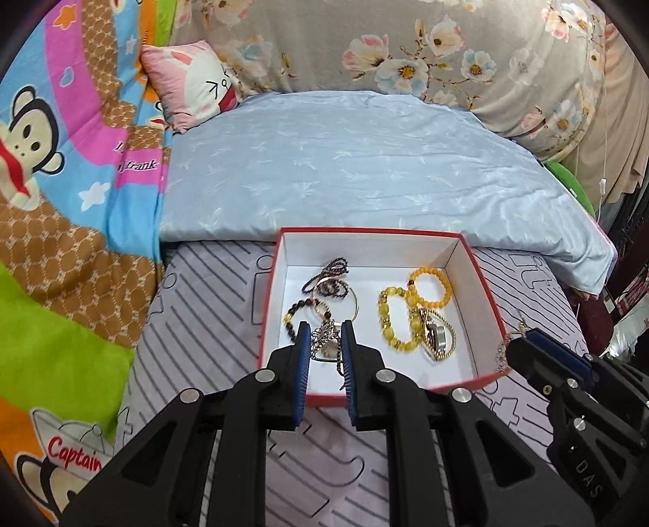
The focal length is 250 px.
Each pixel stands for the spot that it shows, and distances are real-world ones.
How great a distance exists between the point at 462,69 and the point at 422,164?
70.7 centimetres

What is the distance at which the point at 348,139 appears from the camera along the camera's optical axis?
1.766 feet

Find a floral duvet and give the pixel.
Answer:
[406, 41]

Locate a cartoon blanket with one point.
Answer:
(61, 203)

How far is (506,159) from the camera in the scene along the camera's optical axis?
0.62 m

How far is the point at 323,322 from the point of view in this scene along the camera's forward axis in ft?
0.88

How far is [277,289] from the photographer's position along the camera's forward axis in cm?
25.4

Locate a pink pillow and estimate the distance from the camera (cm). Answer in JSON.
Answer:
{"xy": [191, 85], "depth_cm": 53.8}

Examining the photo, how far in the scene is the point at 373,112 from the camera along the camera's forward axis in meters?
0.73

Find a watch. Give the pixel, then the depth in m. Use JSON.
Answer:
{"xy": [438, 337], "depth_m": 0.239}

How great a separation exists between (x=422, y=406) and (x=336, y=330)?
205 mm

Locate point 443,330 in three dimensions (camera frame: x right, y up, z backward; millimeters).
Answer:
(130, -73, -245)

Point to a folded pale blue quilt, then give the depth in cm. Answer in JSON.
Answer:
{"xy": [365, 162], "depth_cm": 45.6}

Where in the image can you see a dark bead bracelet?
(293,320)

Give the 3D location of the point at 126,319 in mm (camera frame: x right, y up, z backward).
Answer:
(-293, -83, -277)

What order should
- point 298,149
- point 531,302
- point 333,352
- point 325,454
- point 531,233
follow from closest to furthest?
point 325,454 → point 333,352 → point 531,302 → point 531,233 → point 298,149

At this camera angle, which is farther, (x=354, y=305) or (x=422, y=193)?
(x=422, y=193)

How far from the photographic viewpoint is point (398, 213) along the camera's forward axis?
0.35 metres

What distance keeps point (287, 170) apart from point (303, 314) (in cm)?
26.7

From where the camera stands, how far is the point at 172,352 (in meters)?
0.23

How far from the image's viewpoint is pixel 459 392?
0.210 feet

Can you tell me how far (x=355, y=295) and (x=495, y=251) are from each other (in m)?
0.27

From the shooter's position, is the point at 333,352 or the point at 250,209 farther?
the point at 250,209
